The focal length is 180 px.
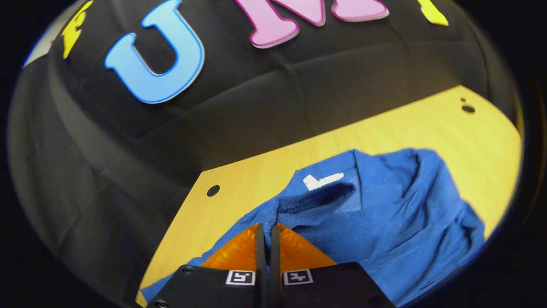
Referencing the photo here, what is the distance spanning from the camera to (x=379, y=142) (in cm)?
36.8

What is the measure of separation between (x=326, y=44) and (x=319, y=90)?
5.22 inches

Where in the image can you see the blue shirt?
(401,217)

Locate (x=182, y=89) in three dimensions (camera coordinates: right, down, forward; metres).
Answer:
(-0.238, -0.194, 0.384)

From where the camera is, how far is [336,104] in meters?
0.42

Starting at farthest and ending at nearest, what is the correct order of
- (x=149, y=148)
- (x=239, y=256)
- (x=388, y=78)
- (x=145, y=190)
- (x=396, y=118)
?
1. (x=145, y=190)
2. (x=149, y=148)
3. (x=396, y=118)
4. (x=388, y=78)
5. (x=239, y=256)

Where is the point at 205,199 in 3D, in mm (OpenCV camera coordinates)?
(-202, 160, 479)

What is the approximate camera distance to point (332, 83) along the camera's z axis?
37.6 centimetres

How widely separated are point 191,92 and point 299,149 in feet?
1.15

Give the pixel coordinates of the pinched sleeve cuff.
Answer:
[312,201]

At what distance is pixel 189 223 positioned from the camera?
1.347 ft

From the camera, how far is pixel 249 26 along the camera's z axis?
278 millimetres

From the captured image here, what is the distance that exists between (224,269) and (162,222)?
95.9 cm

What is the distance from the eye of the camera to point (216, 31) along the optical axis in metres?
0.28

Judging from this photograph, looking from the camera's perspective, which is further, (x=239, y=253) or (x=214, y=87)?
(x=214, y=87)

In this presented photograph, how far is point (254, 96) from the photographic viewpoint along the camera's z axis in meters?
0.41

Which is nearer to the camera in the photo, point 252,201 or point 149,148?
point 252,201

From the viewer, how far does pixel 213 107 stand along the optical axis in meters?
0.43

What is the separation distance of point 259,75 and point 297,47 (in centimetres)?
11.8
